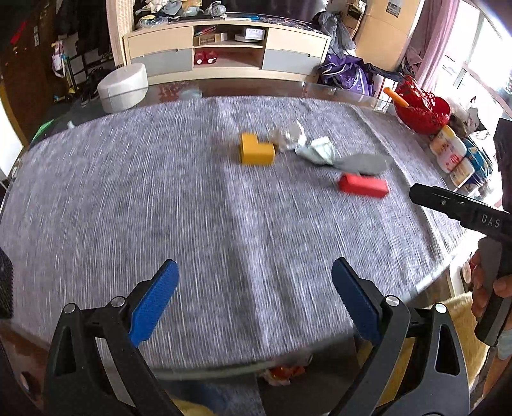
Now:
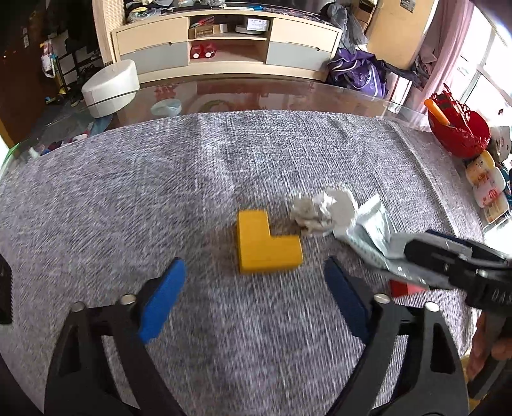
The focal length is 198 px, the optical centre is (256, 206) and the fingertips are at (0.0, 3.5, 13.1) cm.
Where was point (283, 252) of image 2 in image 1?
[264, 148]
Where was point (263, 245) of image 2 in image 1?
[254, 145]
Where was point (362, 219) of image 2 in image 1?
[314, 146]
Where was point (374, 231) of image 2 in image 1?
[323, 152]
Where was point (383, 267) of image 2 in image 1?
[326, 164]
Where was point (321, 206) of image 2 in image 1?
[286, 135]
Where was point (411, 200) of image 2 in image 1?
[359, 147]
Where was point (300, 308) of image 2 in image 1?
[275, 182]
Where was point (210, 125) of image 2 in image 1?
[224, 103]
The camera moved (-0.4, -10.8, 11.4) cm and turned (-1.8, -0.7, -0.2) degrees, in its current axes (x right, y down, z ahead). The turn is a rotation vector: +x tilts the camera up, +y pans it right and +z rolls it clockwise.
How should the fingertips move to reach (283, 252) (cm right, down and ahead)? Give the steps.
In image 1: (264, 148)
Lens distortion: small
Corrected for the turn = (264, 148) rotated by (1.8, 0.7, 0.2) degrees = (267, 141)
Parallax in y = 141 − 252 = -111 px
Pixels from centre = 141 − 206 = -65 px
Depth = (focal length × move down − pixels from centre × move ahead) ÷ parallax = (198 × (-10.8) − (-65) × 11.4) ÷ (-111) = (-2138.4 − (-741)) ÷ (-111) = -1397.4 ÷ (-111) = 12.6 cm
Right of the camera ≈ 1.8 cm
Down from the camera ≈ 3.1 cm
Offset = (right, down, depth) − fingertips = (1.8, 3.1, 12.6) − (0.0, 3.5, 13.1) = (1.8, -0.4, -0.5) cm
Between the fingers? yes
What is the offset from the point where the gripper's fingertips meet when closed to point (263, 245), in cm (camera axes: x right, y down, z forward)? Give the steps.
In image 1: (254, 145)
Lens distortion: small
Corrected for the turn = (254, 145) rotated by (1.8, 0.7, 0.2) degrees = (257, 138)
Parallax in y = 138 − 245 = -107 px
Pixels from centre = 138 − 206 = -68 px
Depth = (focal length × move down − pixels from centre × move ahead) ÷ parallax = (198 × (-10.8) − (-68) × 11.4) ÷ (-107) = (-2138.4 − (-775.2)) ÷ (-107) = -1363.2 ÷ (-107) = 12.7 cm
Right of the camera = (x − centre x) × depth ÷ focal length = (263 − 256) × 12.7 ÷ 198 = 0.4 cm
Down from the camera = (y − centre y) × depth ÷ focal length = (245 − 206) × 12.7 ÷ 198 = 2.5 cm
Offset = (right, down, depth) − fingertips = (0.4, 2.5, 12.7) − (0.0, 3.5, 13.1) = (0.4, -1.0, -0.4) cm
Between the fingers? maybe
